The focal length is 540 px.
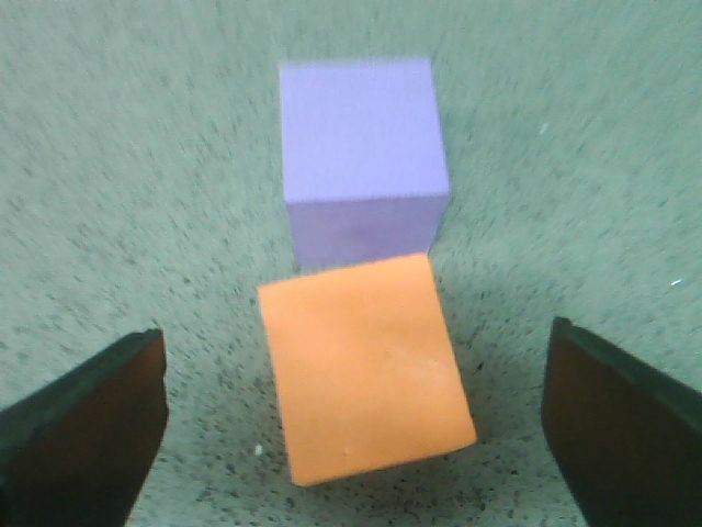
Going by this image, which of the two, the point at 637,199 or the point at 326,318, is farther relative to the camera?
the point at 637,199

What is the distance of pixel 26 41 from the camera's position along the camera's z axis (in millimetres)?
302

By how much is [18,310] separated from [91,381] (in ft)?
0.630

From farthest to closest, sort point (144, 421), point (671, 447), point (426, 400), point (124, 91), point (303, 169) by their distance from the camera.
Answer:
1. point (124, 91)
2. point (303, 169)
3. point (426, 400)
4. point (144, 421)
5. point (671, 447)

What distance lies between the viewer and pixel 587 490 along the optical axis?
87 mm

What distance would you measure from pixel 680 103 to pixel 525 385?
0.180 m

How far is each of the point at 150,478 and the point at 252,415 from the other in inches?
1.71

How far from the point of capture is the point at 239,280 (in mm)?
244

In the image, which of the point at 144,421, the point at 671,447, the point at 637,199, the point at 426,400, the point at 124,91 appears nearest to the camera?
the point at 671,447

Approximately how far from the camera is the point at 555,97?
0.290m

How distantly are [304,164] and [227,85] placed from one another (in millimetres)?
118

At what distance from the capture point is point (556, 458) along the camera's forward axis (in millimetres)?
96

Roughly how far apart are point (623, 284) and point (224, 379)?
0.596ft

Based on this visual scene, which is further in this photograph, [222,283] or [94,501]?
[222,283]

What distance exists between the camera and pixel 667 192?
0.875 ft

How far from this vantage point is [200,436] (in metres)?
0.215

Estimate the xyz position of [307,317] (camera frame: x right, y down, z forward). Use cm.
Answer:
(-1.5, 2.6, 17.7)

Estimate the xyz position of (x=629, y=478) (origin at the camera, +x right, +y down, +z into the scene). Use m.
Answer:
(0.040, 0.034, 0.078)

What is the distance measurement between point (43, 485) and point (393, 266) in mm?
131

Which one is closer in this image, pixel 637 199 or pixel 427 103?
pixel 427 103

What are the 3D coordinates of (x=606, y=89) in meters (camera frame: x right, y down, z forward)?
(0.137, -0.081, 0.293)

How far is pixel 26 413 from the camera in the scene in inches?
2.71

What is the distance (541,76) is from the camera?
0.296 m
